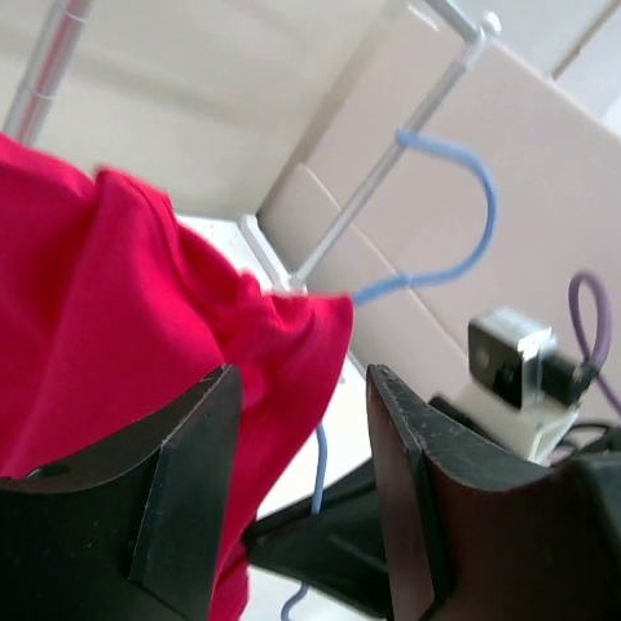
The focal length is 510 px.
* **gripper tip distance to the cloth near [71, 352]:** 0.089 m
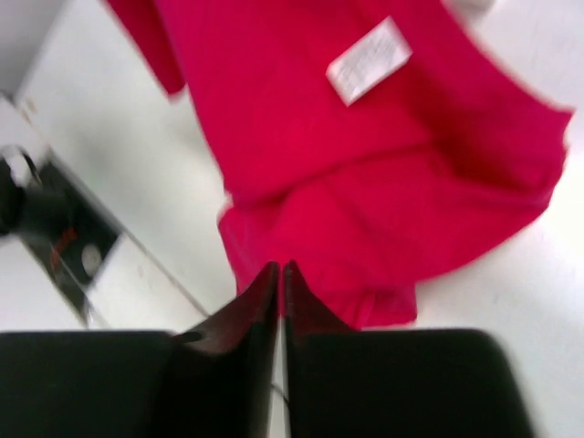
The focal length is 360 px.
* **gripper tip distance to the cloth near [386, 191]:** 0.106 m
